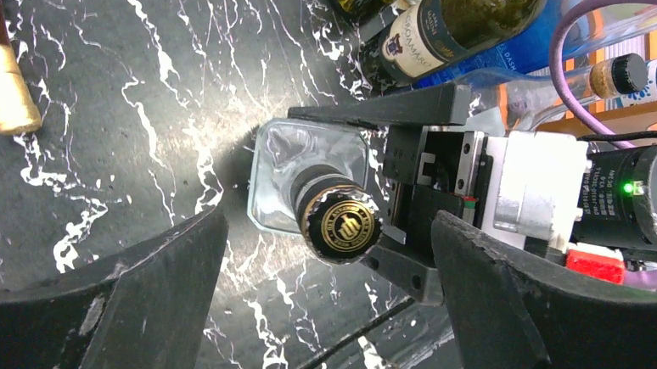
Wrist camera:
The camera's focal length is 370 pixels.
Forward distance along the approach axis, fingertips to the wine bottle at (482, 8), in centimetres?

21.1

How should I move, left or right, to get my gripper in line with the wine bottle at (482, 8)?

right

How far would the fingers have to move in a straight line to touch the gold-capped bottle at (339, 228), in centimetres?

0.9

